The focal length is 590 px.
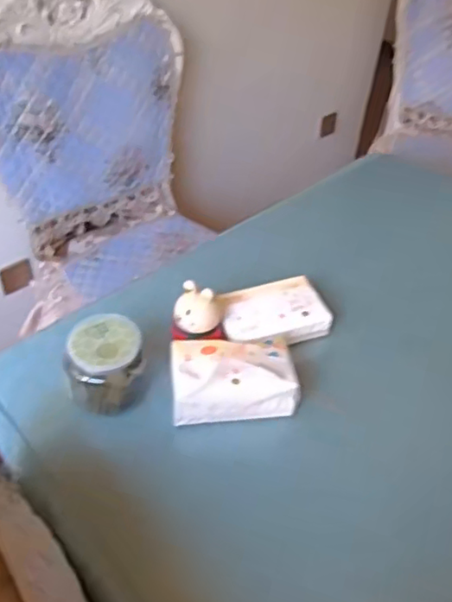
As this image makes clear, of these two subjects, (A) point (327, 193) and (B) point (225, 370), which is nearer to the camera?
(B) point (225, 370)

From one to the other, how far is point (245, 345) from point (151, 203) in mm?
895

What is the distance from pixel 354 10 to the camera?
1.955 metres

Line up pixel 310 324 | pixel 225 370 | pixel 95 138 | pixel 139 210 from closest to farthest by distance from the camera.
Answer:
pixel 225 370, pixel 310 324, pixel 95 138, pixel 139 210

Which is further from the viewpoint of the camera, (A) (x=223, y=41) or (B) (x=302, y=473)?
(A) (x=223, y=41)

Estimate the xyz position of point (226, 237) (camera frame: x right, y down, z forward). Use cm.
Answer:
(0.2, -11.2, 105.1)

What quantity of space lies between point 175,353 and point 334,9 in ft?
5.164

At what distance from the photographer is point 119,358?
74.5cm

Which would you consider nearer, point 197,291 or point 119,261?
point 197,291

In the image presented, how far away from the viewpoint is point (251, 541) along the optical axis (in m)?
0.883

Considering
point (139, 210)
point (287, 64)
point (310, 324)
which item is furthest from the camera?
point (287, 64)

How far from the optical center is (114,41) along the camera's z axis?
1307 millimetres

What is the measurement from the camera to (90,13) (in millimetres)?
1285

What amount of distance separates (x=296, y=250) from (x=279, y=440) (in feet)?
1.038

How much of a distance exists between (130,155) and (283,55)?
72.1cm

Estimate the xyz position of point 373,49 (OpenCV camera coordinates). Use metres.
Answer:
(0.555, -0.945, 2.165)

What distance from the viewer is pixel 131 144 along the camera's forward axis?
1.456m

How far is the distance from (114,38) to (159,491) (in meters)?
0.974

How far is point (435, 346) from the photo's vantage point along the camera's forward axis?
879 mm

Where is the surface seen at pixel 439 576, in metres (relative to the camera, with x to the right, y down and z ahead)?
(0.283, 0.364, 0.797)

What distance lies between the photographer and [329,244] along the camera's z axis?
984mm

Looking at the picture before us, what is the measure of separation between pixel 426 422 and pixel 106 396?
17.95 inches

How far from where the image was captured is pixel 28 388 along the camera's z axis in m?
0.812
